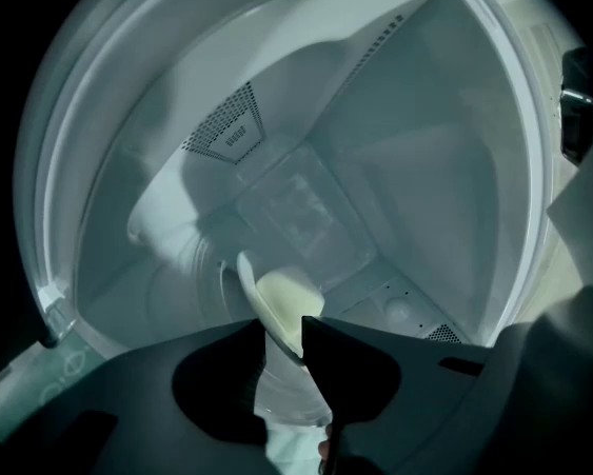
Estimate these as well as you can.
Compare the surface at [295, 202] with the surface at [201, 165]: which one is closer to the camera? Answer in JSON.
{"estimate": "surface at [201, 165]"}

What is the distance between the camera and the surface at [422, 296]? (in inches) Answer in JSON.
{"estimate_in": 8.2}

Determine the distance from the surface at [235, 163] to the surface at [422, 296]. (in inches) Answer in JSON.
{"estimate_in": 13.2}

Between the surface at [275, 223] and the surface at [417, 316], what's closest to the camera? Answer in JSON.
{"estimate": "surface at [417, 316]"}

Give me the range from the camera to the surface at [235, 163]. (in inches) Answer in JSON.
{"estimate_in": 7.5}

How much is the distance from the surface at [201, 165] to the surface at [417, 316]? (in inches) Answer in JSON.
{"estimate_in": 12.7}

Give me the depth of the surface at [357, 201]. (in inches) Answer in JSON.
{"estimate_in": 10.8}

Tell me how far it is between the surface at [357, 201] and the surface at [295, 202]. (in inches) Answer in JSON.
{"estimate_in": 4.4}

